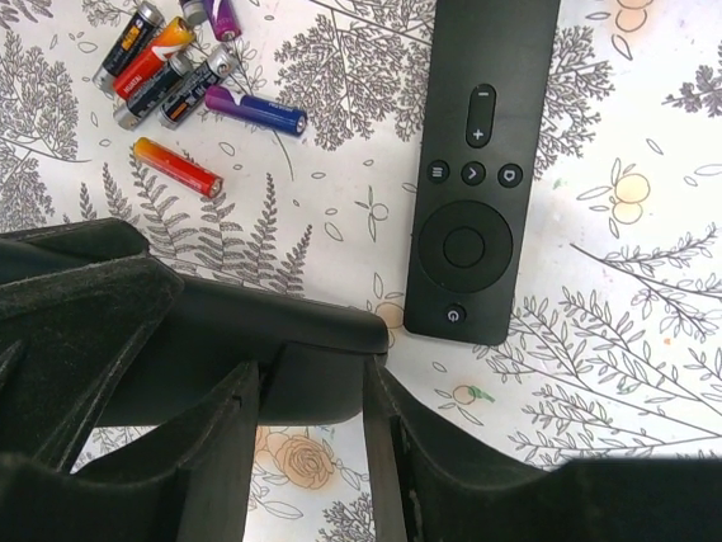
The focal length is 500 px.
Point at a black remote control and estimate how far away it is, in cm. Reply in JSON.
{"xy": [491, 50], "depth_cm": 16.0}
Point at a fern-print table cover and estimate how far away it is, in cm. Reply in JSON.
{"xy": [608, 367], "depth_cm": 17.7}
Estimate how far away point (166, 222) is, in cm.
23.3
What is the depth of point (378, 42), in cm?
18.3
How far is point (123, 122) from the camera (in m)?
0.22
